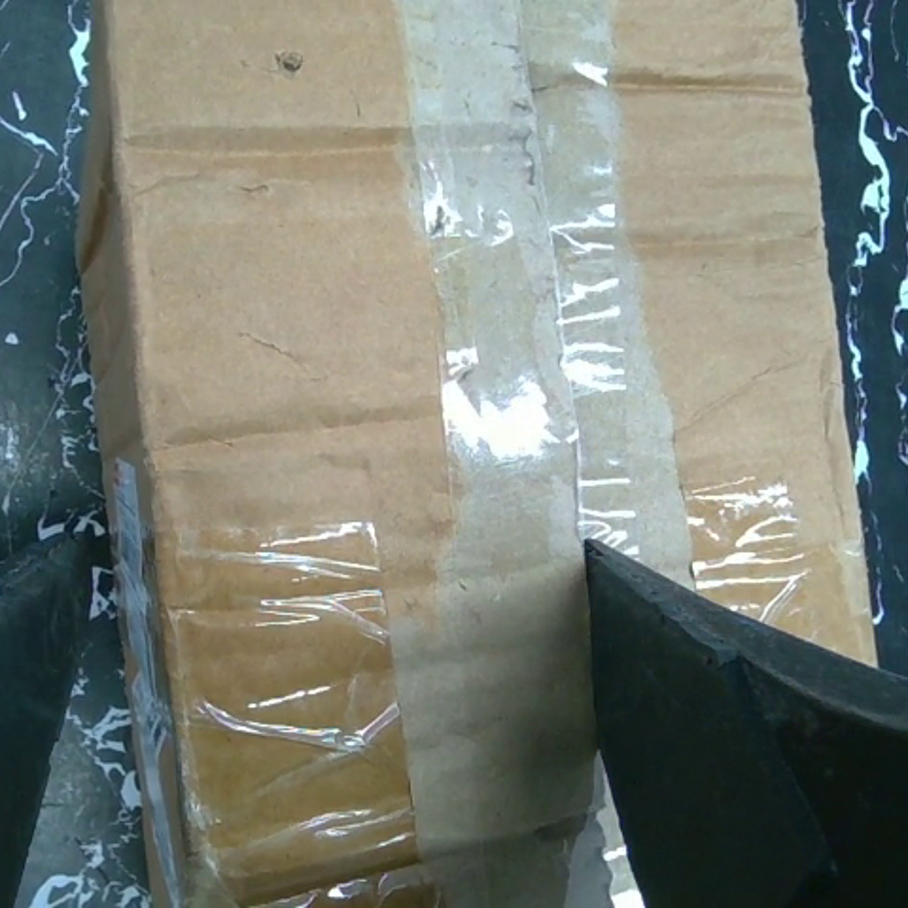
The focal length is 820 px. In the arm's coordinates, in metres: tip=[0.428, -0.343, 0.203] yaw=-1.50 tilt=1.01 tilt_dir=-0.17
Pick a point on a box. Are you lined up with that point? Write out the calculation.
Box: at (454, 256)
Going straight down, the gripper lands at: (323, 559)
Offset right in the image ≈ 0.008 m
Offset up in the image ≈ 0.048 m
Image right, in the arm's axes = (cos(yaw), sin(yaw)) = (cos(-1.50), sin(-1.50)) = (0.071, -0.997)
Image up, in the arm's axes = (-sin(yaw), cos(yaw)) = (0.997, 0.071)
Move = offset right × image right + offset up × image up = 0.008 × (0.071, -0.997) + 0.048 × (0.997, 0.071) = (0.048, -0.005) m
New position = tip + move = (0.428, -0.343) + (0.048, -0.005) = (0.476, -0.348) m
Length of the move = √(0.048² + (-0.005)²) = 0.048 m
Lined up (within 0.02 m)? 0.048 ≥ 0.02, so no
